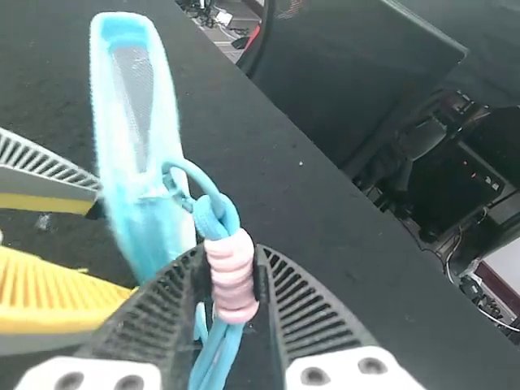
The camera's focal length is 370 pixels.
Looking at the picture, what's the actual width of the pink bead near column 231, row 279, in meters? 0.014 meters.
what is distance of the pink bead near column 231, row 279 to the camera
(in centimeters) 12.2 centimeters.
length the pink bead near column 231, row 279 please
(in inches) 1.2 inches.
